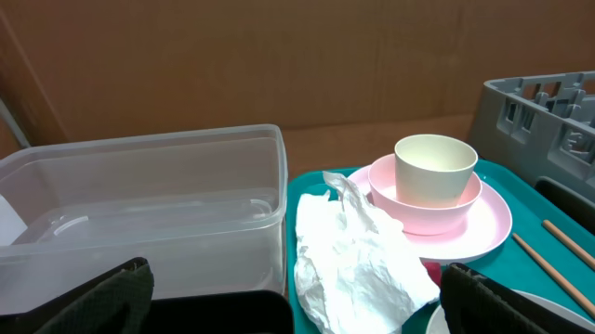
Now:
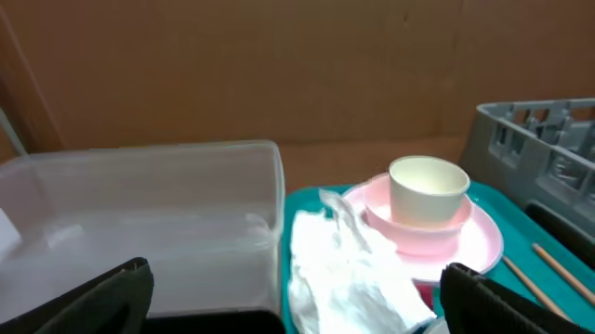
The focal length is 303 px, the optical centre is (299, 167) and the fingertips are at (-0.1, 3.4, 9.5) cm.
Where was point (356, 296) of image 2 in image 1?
[363, 276]
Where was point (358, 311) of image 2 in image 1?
[365, 290]
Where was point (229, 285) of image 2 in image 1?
[233, 268]
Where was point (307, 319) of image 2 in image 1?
[313, 300]
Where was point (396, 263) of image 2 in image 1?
[403, 243]
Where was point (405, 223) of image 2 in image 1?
[412, 202]
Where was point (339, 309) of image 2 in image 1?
[346, 289]
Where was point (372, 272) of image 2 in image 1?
[379, 252]
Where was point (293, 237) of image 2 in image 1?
[297, 220]
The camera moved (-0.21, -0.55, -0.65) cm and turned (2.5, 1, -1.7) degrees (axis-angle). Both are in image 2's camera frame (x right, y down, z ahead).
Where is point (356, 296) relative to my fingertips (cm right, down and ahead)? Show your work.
Same point in image 1: (363, 276)
Lens distortion: small
Corrected for the turn = (363, 276) rotated by (-2.5, -1, 1.7) degrees = (355, 293)
Parallax in y = 293 − 296 = -3 px, too small to triangulate
Depth ≈ 24.7 cm
Right of the camera = (x − centre x) × depth ÷ focal length = (356 − 299) × 24.7 ÷ 303 = 4.6 cm
Down from the camera = (y − centre y) × depth ÷ focal length = (296 − 167) × 24.7 ÷ 303 = 10.5 cm
Offset = (right, down, depth) − fingertips = (4.6, 10.5, 24.7) − (-0.1, 3.4, 9.5) = (4.7, 7.1, 15.2) cm
Would closing now pinch that exact spot? no
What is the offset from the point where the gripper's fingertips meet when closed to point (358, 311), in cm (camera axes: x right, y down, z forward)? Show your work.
Same point in image 1: (365, 290)
Lens distortion: small
Corrected for the turn = (365, 290) rotated by (-2.5, -1, 1.7) degrees = (357, 307)
Parallax in y = 307 − 311 = -4 px, too small to triangulate
Depth ≈ 24.3 cm
Right of the camera = (x − centre x) × depth ÷ focal length = (358 − 299) × 24.3 ÷ 303 = 4.7 cm
Down from the camera = (y − centre y) × depth ÷ focal length = (311 − 167) × 24.3 ÷ 303 = 11.5 cm
Offset = (right, down, depth) − fingertips = (4.7, 11.5, 24.3) − (-0.1, 3.4, 9.5) = (4.8, 8.1, 14.8) cm
Would closing now pinch that exact spot? no
